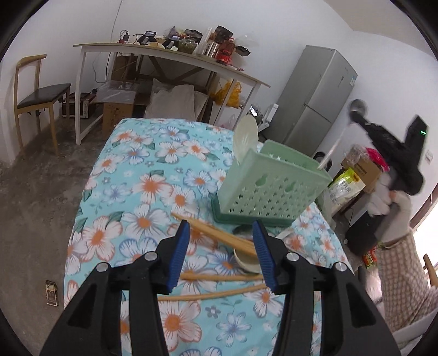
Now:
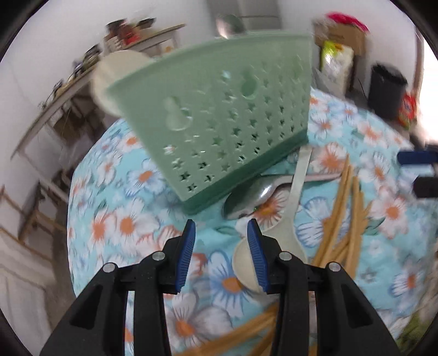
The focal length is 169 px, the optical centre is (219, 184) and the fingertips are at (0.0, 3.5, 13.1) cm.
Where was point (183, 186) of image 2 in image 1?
[230, 206]
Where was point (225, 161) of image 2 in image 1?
[253, 210]
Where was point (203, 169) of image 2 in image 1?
[244, 206]
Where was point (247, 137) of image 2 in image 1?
[270, 206]
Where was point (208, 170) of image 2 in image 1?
[244, 208]
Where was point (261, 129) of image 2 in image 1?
[276, 207]
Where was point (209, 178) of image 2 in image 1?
[240, 211]
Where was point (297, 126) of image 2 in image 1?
[291, 216]
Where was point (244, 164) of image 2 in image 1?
[257, 216]
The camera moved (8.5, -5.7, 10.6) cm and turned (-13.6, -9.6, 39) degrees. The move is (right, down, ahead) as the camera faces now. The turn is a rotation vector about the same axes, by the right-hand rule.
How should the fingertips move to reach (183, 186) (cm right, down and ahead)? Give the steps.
In image 1: (230, 206)
Lens distortion: small
Corrected for the turn = (230, 206) rotated by (13.6, 9.6, -39) degrees = (255, 147)
Shift in x = 255 - 183 = 72 px
Pixels from centre = 255 - 219 = 36 px
Depth = (focal length * move right - pixels from centre * move ahead) / shift = (169 * 8.5 - 36 * 10.6) / 72 = (1436.5 - 381.6) / 72 = 1054.9 / 72 = 14.7 cm
Right of the camera = (x - centre x) * depth / focal length = (183 - 219) * 14.7 / 169 = -3.1 cm
Down from the camera = (y - centre y) * depth / focal length = (186 - 184) * 14.7 / 169 = 0.2 cm
Offset = (right, down, depth) - fingertips = (-3.1, 0.2, 14.7) - (0.0, 3.5, 13.1) = (-3.1, -3.3, 1.6) cm
Between the fingers? no
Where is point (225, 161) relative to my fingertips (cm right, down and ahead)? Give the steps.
In image 1: (253, 210)
Lens distortion: too large to triangulate
Depth by eye ~ 14.7 cm
Right of the camera = (x - centre x) * depth / focal length = (225 - 219) * 14.7 / 169 = 0.5 cm
Down from the camera = (y - centre y) * depth / focal length = (161 - 184) * 14.7 / 169 = -2.0 cm
Offset = (right, down, depth) - fingertips = (0.5, -2.0, 14.7) - (0.0, 3.5, 13.1) = (0.5, -5.5, 1.6) cm
Between the fingers? no
